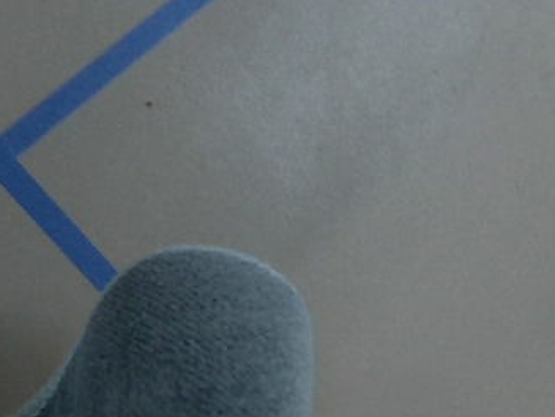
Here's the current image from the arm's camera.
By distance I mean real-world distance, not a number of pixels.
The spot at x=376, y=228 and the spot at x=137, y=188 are 4 in apart.
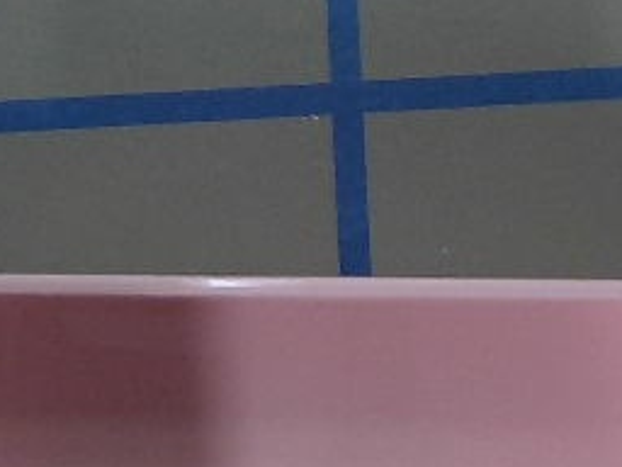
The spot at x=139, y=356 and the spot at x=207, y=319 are 1 in apart.
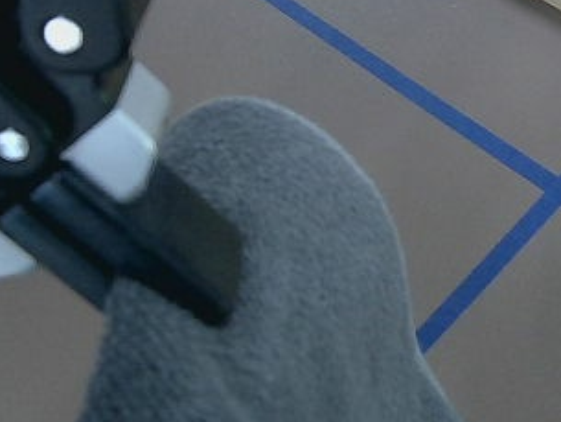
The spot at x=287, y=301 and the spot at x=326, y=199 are 1 in apart.
